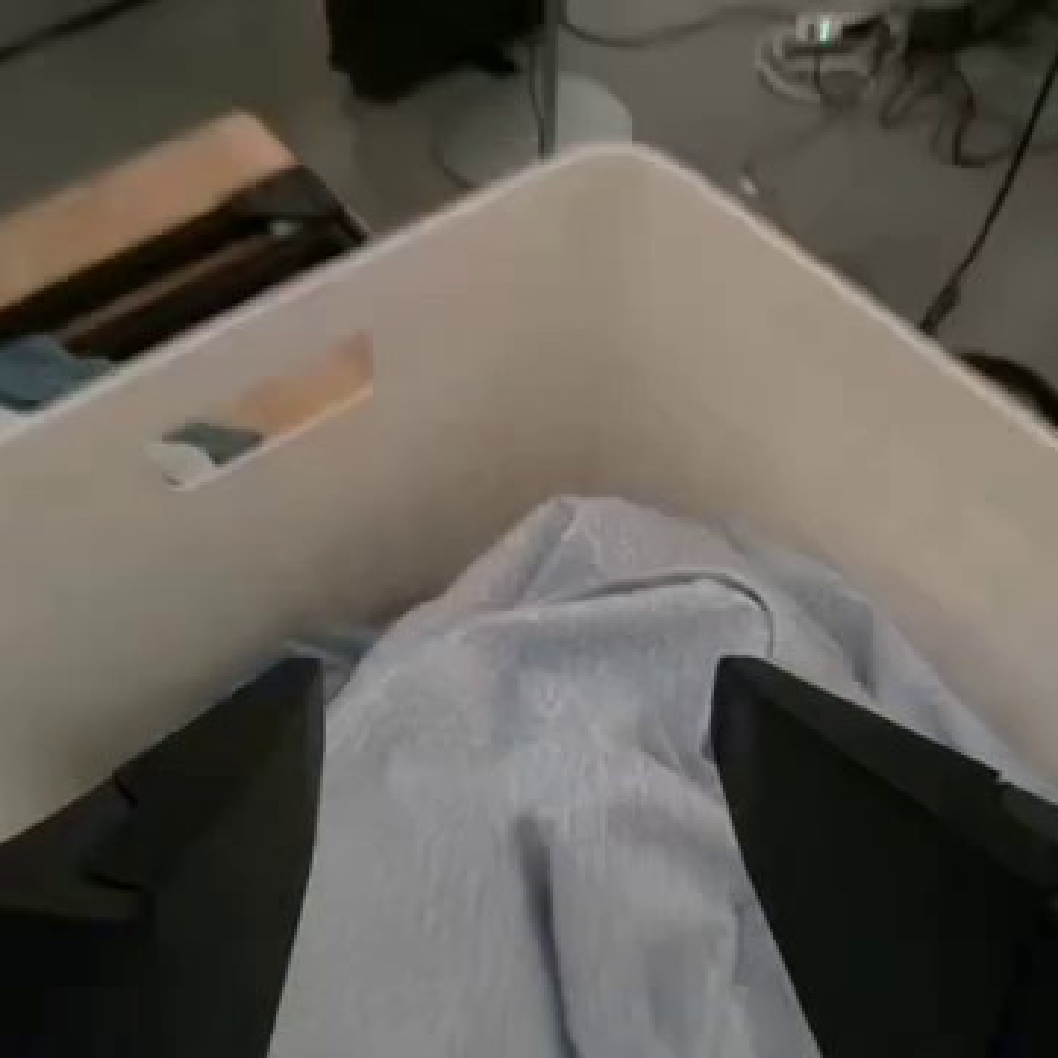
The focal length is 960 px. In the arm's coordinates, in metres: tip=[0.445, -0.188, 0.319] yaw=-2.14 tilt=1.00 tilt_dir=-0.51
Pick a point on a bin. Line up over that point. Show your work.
Bin: pixel (69, 589)
Where the gripper would land: (530, 987)
Error right in the image ≈ -0.142 m
Error up in the image ≈ 0.119 m
Image right, in the arm's axes = (cos(yaw), sin(yaw)) = (cos(-2.14), sin(-2.14)) = (-0.539, -0.842)
Image up, in the arm's axes = (-sin(yaw), cos(yaw)) = (0.842, -0.539)
Move = error right × image right + error up × image up = -0.142 × (-0.539, -0.842) + 0.119 × (0.842, -0.539) = (0.177, 0.055) m
Target = tip + move = (0.445, -0.188) + (0.177, 0.055) = (0.622, -0.133) m
Distance to move = √(0.177² + 0.055²) = 0.185 m
Lined up to begin with (within 0.02 m)? 0.185 ≥ 0.02, so no
